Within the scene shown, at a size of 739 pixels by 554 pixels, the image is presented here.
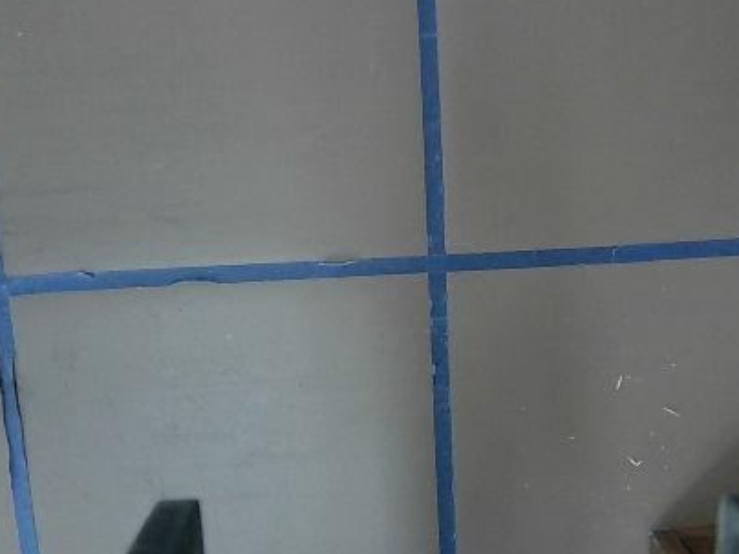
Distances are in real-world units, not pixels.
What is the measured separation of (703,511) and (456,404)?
0.157 metres

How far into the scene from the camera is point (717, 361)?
47.0 cm

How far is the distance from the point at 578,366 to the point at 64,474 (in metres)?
0.293

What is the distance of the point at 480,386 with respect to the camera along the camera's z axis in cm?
47.3

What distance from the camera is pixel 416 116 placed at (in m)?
0.452

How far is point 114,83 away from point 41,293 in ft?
0.390

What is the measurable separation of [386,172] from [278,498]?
0.192 metres

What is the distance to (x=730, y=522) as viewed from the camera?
127 millimetres

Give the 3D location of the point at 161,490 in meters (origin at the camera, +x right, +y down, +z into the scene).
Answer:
(-0.116, 0.120, 0.481)

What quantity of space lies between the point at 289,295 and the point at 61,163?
0.138 meters

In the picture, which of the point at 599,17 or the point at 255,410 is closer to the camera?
the point at 599,17

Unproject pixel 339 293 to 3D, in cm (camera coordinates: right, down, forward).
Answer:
(-1.6, 0.9, 46.5)

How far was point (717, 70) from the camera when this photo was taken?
44.8 centimetres

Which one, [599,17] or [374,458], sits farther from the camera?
[374,458]

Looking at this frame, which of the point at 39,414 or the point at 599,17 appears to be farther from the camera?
the point at 39,414

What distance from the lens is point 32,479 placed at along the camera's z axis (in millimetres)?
481

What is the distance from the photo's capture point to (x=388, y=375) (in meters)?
0.472

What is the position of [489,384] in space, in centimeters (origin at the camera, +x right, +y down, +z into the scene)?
(6.7, 6.0, 47.2)

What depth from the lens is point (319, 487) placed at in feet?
1.579

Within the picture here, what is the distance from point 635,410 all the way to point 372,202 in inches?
7.41

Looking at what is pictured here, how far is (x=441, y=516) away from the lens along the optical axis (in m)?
0.484
